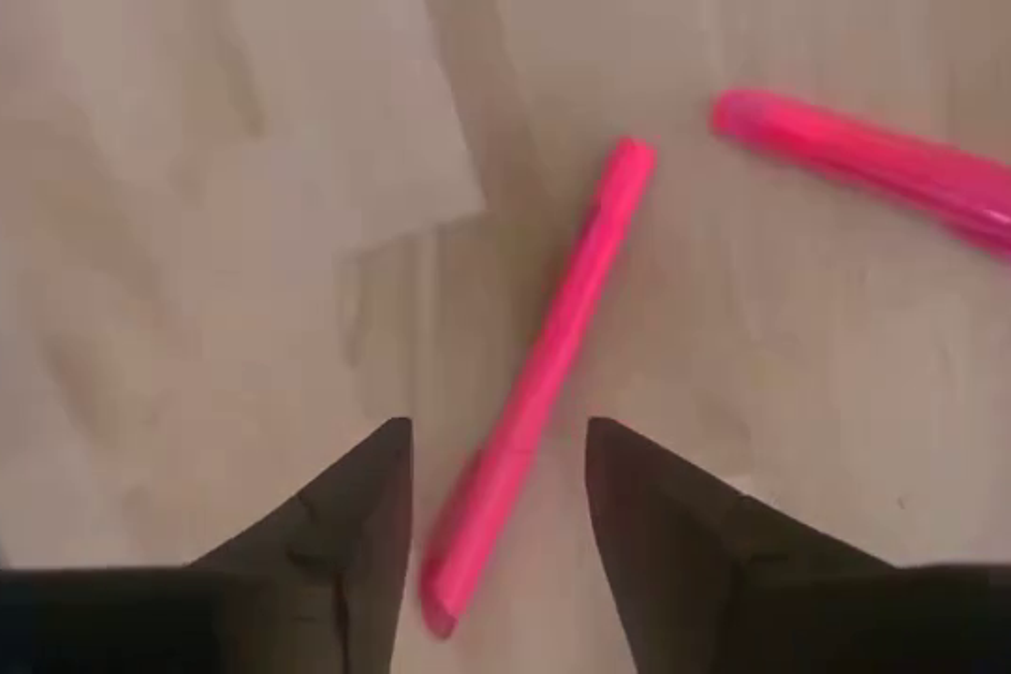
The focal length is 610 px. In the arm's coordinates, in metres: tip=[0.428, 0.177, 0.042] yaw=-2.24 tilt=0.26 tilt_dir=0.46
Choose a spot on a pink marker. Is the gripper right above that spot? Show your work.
Pink marker: pixel (538, 382)
Where the gripper would land: (527, 377)
Gap right in the picture ≈ 0.002 m
Gap up in the picture ≈ -0.001 m
Picture right, in the arm's axes = (cos(yaw), sin(yaw)) = (cos(-2.24), sin(-2.24)) = (-0.620, -0.784)
Picture up, in the arm's axes = (-sin(yaw), cos(yaw)) = (0.784, -0.620)
Move = gap right · picture right + gap up · picture up = 0.002 · (-0.620, -0.784) + (-0.001) · (0.784, -0.620) = (-0.002, -0.001) m
Goal = tip + move = (0.428, 0.177) + (-0.002, -0.001) = (0.426, 0.176) m
Length of the move = √((-0.002)² + (-0.001)²) = 0.002 m
Lined up (within 0.02 m)? 0.002 < 0.02, so yes
